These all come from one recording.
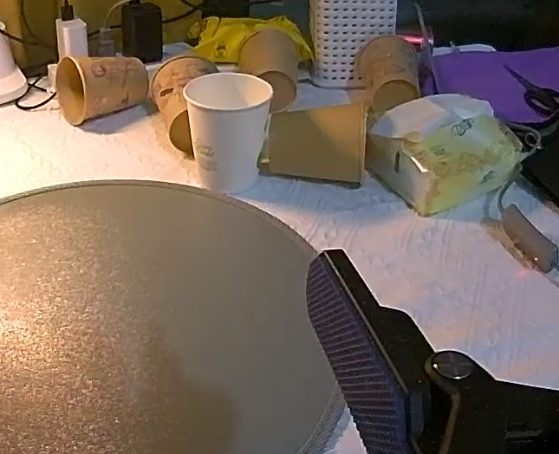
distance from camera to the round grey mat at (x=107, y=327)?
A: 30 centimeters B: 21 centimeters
A

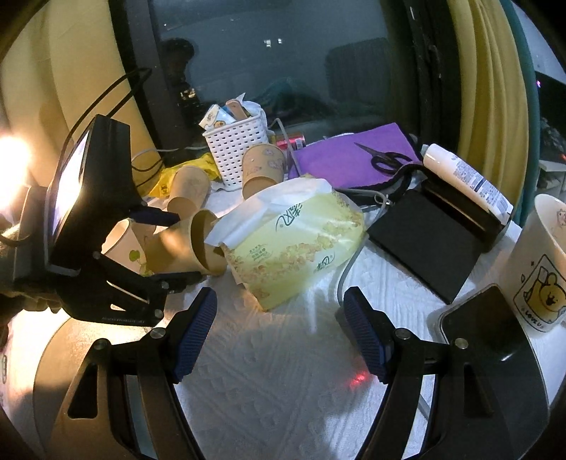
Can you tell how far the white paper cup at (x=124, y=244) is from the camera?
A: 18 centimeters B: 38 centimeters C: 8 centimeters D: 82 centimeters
A

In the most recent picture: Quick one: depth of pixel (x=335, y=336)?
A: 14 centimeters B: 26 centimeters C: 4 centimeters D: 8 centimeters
A

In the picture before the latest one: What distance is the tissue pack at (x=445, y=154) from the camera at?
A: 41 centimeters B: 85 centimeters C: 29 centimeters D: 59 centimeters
A

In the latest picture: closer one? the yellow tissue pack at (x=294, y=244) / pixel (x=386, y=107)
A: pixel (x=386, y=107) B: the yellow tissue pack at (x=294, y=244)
B

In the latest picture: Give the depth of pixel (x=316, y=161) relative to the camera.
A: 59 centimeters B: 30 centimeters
B

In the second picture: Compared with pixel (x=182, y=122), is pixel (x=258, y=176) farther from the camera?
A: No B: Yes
A

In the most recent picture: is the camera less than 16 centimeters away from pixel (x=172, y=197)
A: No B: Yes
A

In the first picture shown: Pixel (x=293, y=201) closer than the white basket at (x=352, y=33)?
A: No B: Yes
B

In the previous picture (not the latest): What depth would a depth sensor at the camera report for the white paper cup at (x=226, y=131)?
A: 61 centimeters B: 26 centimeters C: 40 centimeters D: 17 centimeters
C

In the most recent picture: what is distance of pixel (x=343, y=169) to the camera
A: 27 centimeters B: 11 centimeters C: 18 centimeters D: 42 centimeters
A

